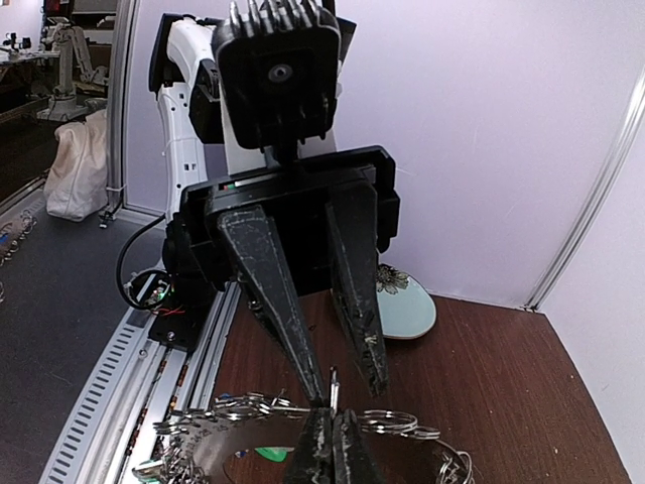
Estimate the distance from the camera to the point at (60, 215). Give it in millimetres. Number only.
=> 513
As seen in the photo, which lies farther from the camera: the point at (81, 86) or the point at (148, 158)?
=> point at (81, 86)
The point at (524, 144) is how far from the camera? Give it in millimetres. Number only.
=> 578
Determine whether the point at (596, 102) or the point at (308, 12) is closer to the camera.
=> point at (308, 12)
